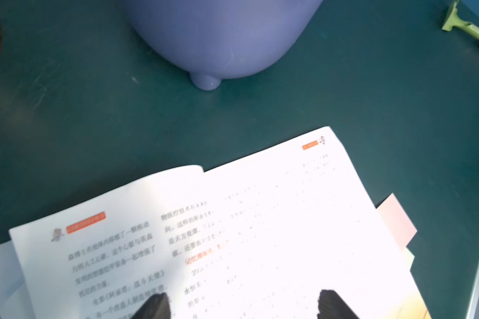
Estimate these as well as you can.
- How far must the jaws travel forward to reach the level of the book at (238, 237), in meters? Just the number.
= 0.092
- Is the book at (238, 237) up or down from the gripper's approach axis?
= down
